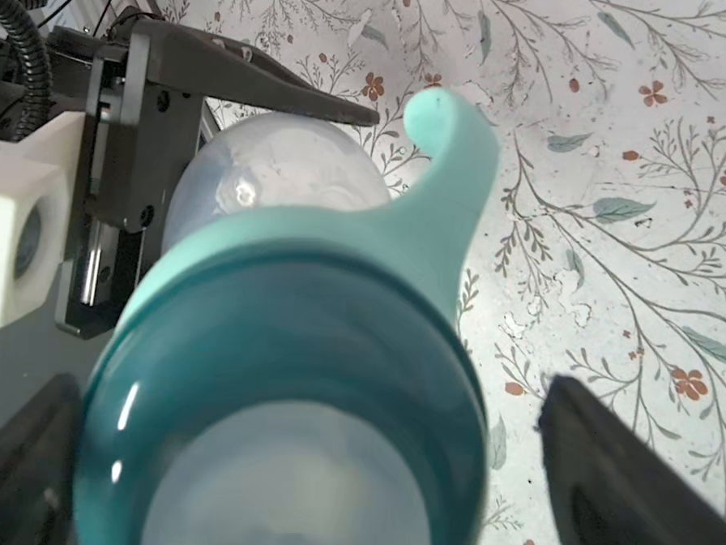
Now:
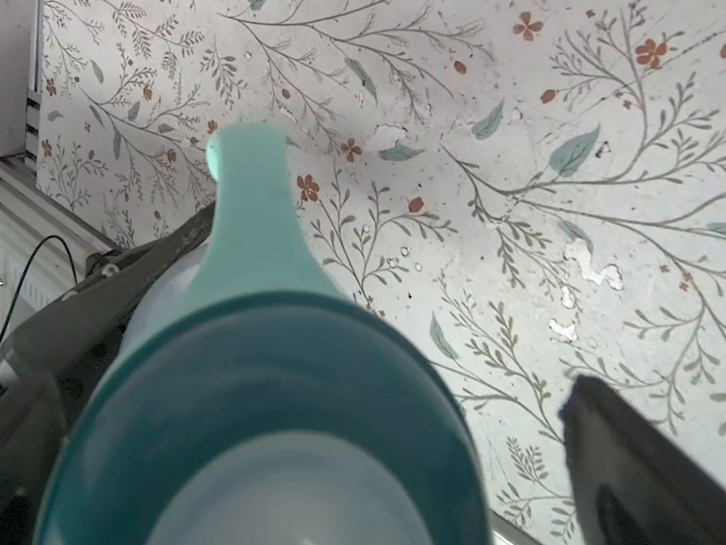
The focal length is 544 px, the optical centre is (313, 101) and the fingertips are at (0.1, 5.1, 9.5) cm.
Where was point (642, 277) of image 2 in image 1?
[604, 329]
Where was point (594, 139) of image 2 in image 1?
[643, 210]
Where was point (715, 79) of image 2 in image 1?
out of view
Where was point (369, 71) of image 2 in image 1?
[494, 35]
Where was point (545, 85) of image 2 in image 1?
[634, 146]
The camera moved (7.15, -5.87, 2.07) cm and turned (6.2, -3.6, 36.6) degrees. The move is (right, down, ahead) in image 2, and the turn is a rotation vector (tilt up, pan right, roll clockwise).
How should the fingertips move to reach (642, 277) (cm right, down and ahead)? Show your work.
Same point in image 1: (604, 329)
Lens distortion: small, but non-square pixels can throw off triangulation
Depth by eye ≈ 27.0 cm
Right of the camera ≈ 16.3 cm
Down from the camera ≈ 8.2 cm
Offset = (right, down, depth) − fingertips = (16.3, 8.2, 27.0) − (0.1, 5.1, 9.5) = (16.2, 3.1, 17.5) cm
If I closed now, would that point be between the fingertips? no
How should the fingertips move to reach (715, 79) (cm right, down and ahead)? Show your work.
Same point in image 1: out of view, so can't triangulate
Depth by eye ≈ 24.6 cm
Right of the camera = (x − centre x) × depth ÷ focal length = (715 − 313) × 24.6 ÷ 544 = 18.2 cm
Down from the camera = (y − centre y) × depth ÷ focal length = (79 − 101) × 24.6 ÷ 544 = -1.0 cm
Offset = (right, down, depth) − fingertips = (18.2, -1.0, 24.6) − (0.1, 5.1, 9.5) = (18.1, -6.1, 15.1) cm
If I closed now, would that point be between the fingertips? no
